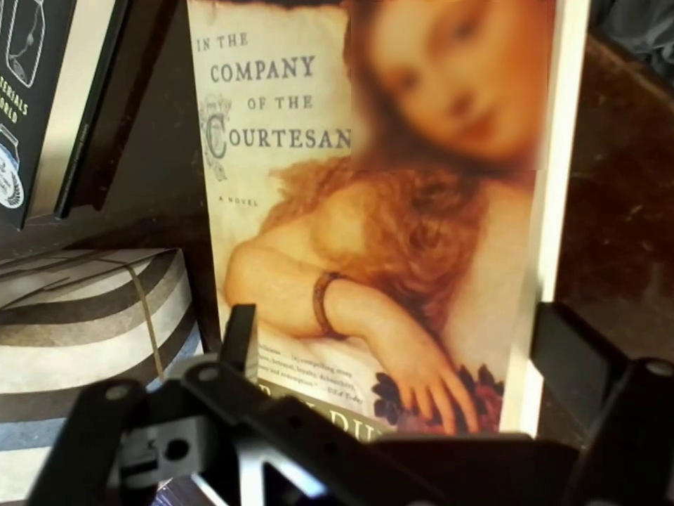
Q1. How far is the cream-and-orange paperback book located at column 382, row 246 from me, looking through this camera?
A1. 0.173 m

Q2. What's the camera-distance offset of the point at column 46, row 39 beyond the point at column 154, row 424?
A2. 0.120 m

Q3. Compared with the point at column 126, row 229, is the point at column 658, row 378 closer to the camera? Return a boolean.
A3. true

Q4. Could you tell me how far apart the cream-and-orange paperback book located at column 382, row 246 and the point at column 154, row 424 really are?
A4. 0.094 m

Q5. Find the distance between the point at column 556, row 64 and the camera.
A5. 0.136 m

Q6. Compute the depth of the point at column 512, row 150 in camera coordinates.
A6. 0.146 m

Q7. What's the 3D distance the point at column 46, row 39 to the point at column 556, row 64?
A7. 0.213 m

